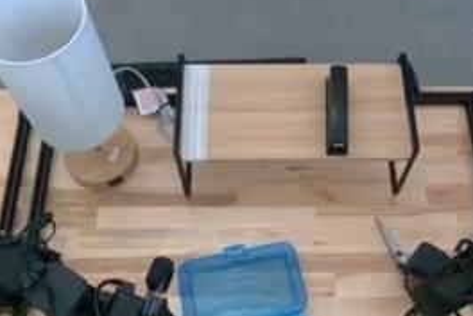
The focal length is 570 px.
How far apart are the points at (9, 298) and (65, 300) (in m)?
0.114
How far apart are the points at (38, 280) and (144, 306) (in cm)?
14.8
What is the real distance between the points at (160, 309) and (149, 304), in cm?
2.8
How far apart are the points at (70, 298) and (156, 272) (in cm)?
12.8
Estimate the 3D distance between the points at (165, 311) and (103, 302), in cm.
8.0
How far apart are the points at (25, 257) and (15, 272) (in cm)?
2.2
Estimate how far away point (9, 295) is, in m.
0.732
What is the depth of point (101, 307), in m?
0.726
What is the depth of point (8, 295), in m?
0.734
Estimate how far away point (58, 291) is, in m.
0.658
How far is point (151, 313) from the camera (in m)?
0.749
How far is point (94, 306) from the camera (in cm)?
72.6
